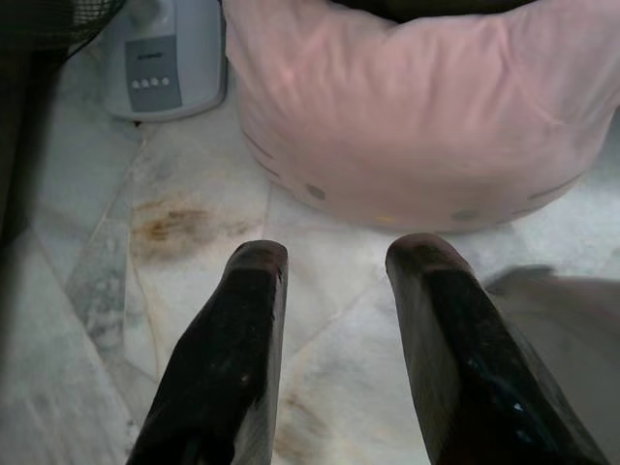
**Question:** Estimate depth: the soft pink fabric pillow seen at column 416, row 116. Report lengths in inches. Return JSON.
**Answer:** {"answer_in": 14.3}

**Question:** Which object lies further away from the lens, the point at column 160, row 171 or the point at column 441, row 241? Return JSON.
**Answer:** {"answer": "point at column 160, row 171"}

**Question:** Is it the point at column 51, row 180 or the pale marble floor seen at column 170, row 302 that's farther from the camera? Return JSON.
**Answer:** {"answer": "point at column 51, row 180"}

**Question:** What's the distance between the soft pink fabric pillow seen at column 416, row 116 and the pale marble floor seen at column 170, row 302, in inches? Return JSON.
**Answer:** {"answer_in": 18.6}

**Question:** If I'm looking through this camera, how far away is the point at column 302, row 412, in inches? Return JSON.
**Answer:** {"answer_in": 22.7}

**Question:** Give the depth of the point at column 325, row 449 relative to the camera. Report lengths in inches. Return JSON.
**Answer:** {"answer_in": 22.2}

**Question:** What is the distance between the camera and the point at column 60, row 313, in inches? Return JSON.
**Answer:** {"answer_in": 25.6}

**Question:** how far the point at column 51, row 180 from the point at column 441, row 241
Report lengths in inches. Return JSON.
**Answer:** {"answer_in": 32.6}

